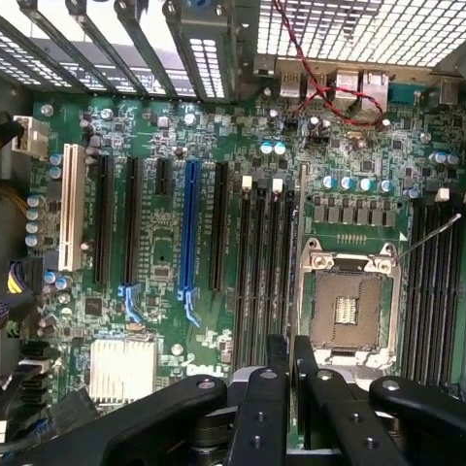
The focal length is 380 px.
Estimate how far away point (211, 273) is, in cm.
26.7
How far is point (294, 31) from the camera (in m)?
0.203
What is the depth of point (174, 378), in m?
0.278
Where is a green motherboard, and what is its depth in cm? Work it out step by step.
Location: (229, 272)
Opposite edges: (30, 251), (412, 240)
Apparent size = sqrt((412 - 30)^2 + (251 - 240)^2) = 382 px
Physical size: about 27.6 cm
Distance = focal length * physical size / apparent size = 380 * 27.6 / 382 = 27.5 cm
